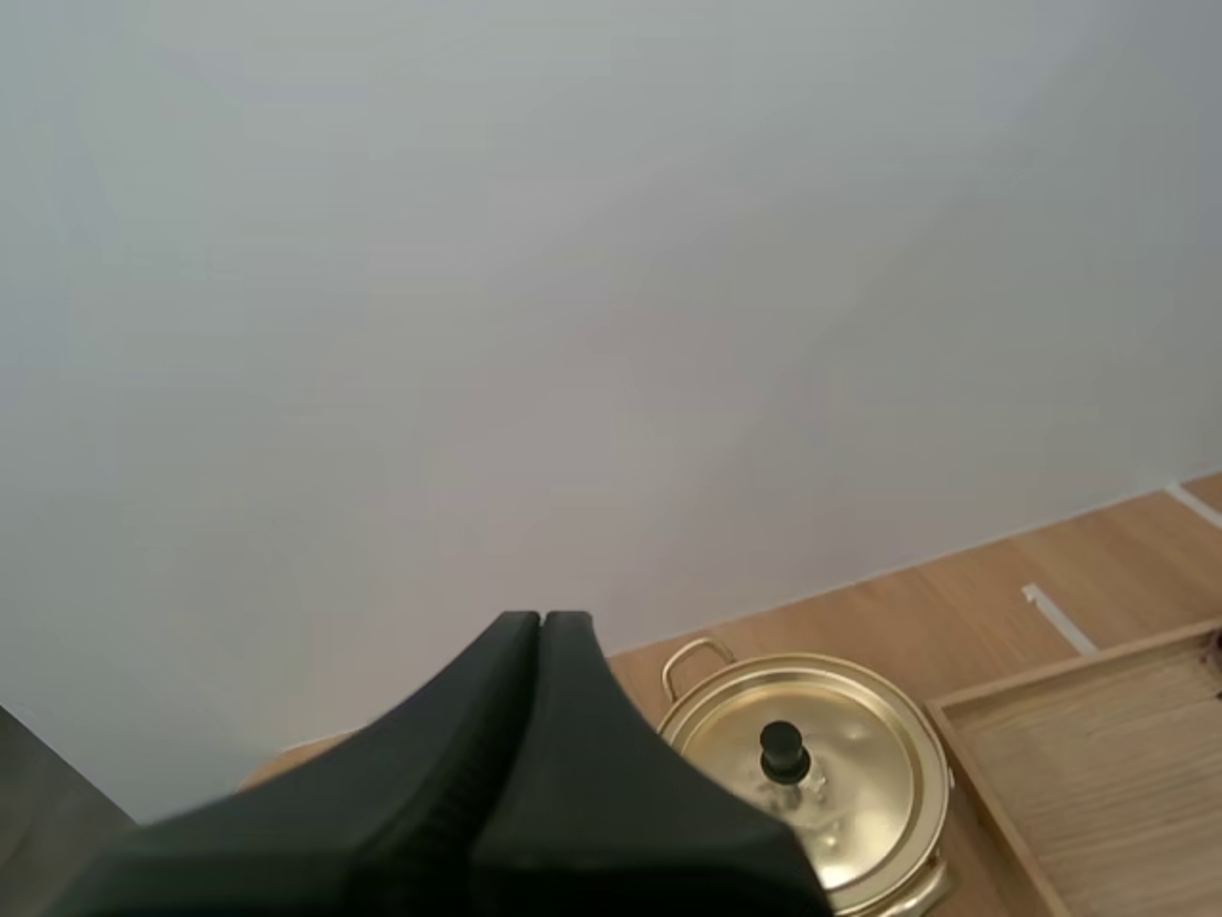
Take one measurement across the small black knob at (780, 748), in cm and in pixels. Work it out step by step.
Real size: about 3.4 cm
Opposite edges: (772, 722), (792, 782)
Size in pixels = sqrt((792 - 772)^2 + (782 - 722)^2) = 63 px
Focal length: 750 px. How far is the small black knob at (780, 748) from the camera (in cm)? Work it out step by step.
Depth = focal length * real size / size in pixels = 750 * 3.4 / 63 = 40.5 cm
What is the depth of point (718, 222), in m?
0.460
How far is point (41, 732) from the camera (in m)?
0.591
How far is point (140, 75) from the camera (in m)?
0.374
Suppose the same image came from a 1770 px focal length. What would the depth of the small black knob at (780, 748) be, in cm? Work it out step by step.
Depth = focal length * real size / size in pixels = 1770 * 3.4 / 63 = 95.5 cm
